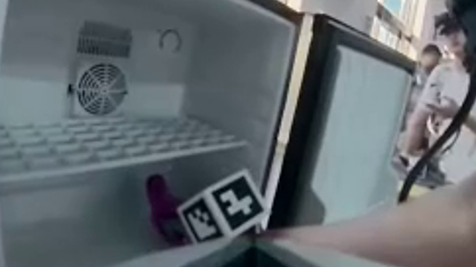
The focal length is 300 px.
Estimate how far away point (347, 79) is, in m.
0.433
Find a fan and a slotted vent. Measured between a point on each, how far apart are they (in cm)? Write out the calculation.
Fan: pixel (99, 89), depth: about 41.0 cm
Slotted vent: pixel (99, 40), depth: about 40.2 cm
Gap in the image plane: about 7.2 cm
Depth gap = 41.0 - 40.2 = 0.8 cm
Straight-line distance = sqrt(gap in the image plane^2 + depth gap^2) = sqrt(7.2^2 + 0.8^2) = 7.2 cm
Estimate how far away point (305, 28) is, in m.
0.410
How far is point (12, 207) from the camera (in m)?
0.342
